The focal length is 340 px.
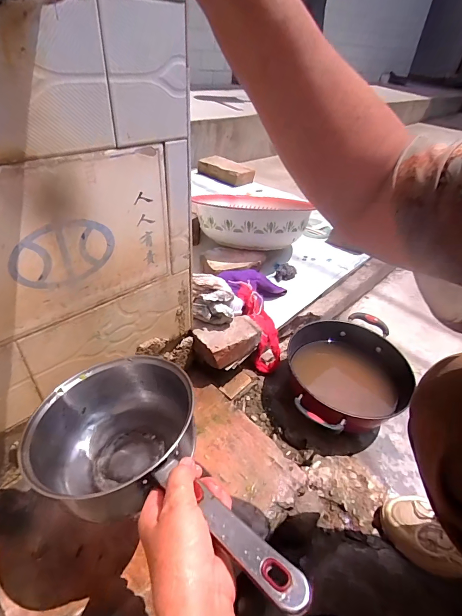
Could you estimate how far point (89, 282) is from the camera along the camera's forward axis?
47.6cm

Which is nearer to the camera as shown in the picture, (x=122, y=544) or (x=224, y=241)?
(x=122, y=544)

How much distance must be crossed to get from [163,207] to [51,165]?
151 mm

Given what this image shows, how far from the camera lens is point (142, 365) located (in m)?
0.450

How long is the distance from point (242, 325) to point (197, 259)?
1.106 feet

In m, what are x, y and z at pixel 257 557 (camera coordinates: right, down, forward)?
(0.018, 0.174, 0.240)

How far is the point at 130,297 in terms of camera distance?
54.2 cm

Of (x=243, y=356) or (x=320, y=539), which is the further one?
(x=243, y=356)

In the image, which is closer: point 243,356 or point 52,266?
point 52,266

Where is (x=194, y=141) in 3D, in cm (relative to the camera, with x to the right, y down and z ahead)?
(-17.0, -78.4, 161.8)

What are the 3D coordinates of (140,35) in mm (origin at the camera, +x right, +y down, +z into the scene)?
(-95, -285, 359)

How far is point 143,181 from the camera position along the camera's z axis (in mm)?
446

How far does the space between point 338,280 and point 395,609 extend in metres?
0.669

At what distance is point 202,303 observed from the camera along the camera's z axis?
0.719 m

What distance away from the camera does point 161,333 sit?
2.081 ft

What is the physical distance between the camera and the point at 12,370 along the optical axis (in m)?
0.454

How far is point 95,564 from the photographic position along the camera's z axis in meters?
0.485

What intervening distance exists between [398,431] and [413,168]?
1.968ft

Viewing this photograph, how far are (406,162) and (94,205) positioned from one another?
349 millimetres

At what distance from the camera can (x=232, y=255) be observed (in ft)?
2.932

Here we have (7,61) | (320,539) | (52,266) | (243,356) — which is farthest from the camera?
(243,356)

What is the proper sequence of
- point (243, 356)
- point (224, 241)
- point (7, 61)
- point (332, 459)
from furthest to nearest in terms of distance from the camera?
point (224, 241), point (243, 356), point (332, 459), point (7, 61)

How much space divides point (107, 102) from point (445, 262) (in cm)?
36.5
